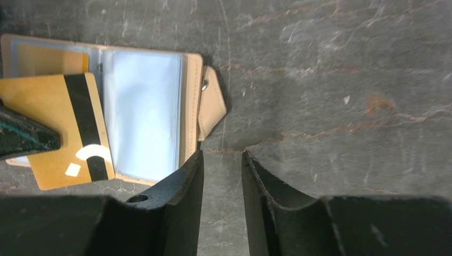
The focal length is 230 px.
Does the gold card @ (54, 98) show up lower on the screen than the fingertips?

No.

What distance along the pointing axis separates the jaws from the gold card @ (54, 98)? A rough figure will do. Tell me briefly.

To be level with the gold card @ (54, 98), the gripper must still advance 4 centimetres.

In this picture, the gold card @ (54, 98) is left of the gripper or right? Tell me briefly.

The gold card @ (54, 98) is positioned to the gripper's left.

